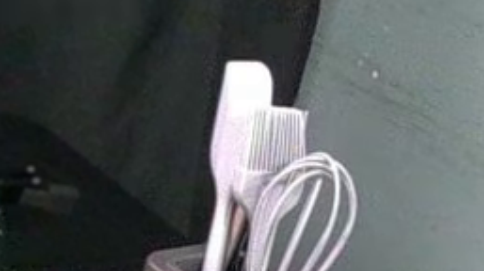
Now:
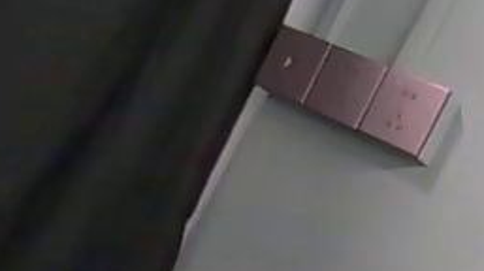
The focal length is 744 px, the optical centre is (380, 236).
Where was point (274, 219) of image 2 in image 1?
out of view
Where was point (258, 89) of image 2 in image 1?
out of view
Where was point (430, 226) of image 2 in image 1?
out of view
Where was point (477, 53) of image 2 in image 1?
out of view
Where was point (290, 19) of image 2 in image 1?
out of view
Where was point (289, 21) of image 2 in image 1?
out of view
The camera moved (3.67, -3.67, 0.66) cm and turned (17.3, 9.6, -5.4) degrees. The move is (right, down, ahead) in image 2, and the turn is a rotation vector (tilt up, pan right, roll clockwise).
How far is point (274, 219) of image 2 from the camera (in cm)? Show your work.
In image 1: out of view, so can't triangulate
Depth ≈ 95.7 cm
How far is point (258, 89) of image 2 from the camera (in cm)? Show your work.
In image 1: out of view, so can't triangulate
Depth ≈ 99.8 cm
